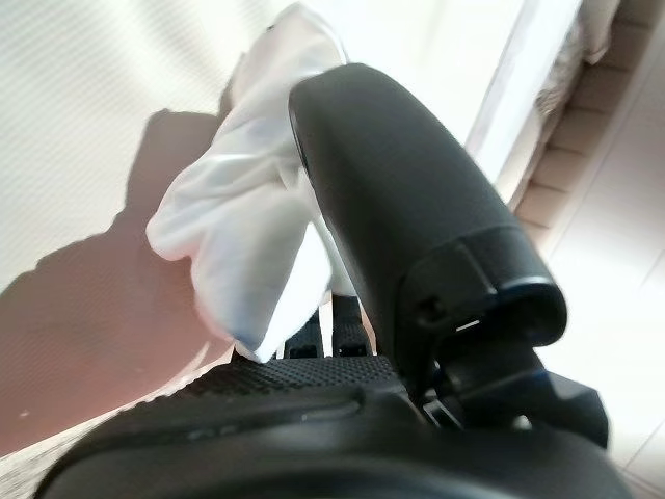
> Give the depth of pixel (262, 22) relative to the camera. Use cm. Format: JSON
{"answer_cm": 16.5}
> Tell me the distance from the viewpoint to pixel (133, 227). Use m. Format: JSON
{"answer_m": 0.169}
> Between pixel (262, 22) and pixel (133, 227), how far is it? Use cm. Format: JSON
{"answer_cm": 12.6}
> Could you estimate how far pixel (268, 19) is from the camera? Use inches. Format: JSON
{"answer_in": 6.6}
